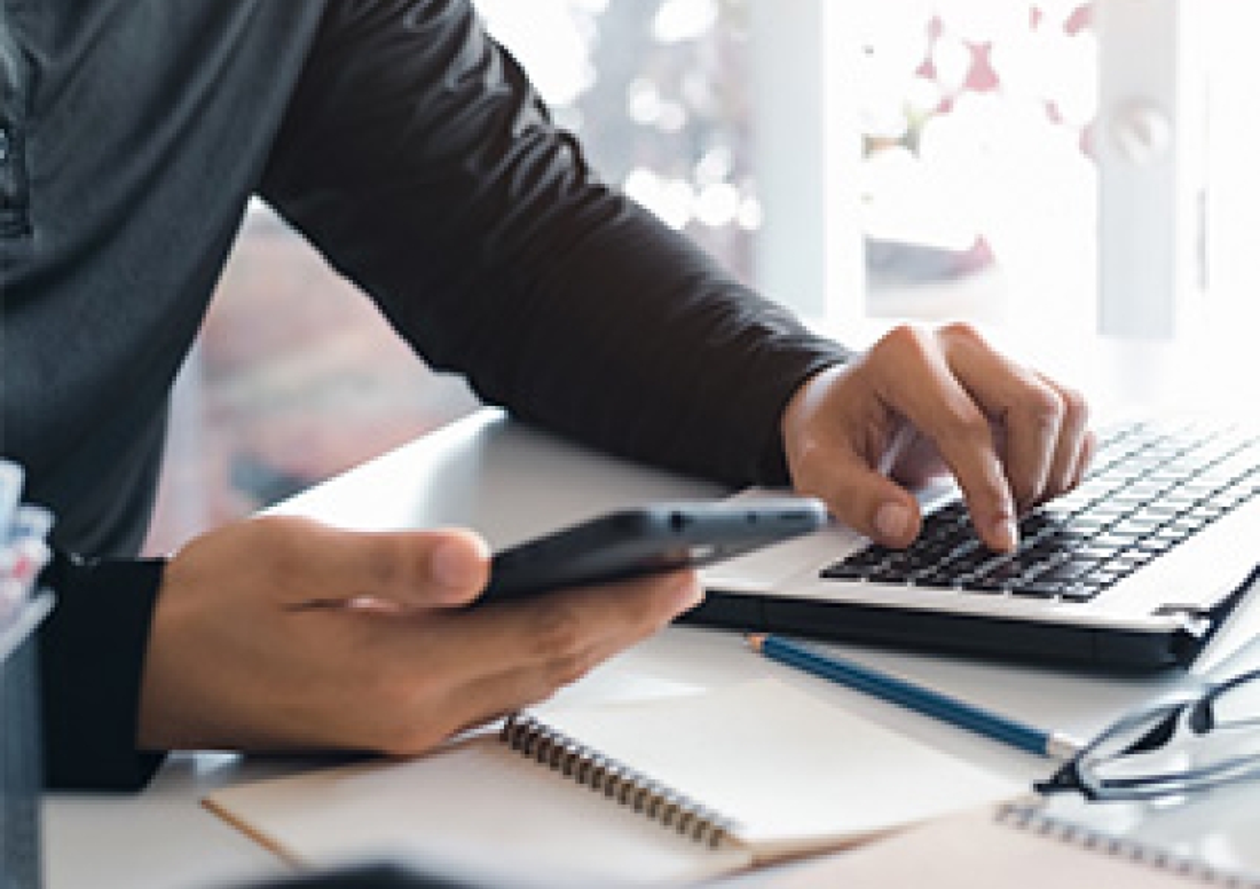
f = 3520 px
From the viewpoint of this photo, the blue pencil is four feet away.
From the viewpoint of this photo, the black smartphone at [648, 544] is three feet away.
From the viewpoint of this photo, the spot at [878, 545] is four feet away.
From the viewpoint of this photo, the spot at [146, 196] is five feet away.
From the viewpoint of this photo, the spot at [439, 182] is five feet away.
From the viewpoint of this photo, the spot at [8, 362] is five feet away.
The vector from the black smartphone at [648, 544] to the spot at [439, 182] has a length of two feet.
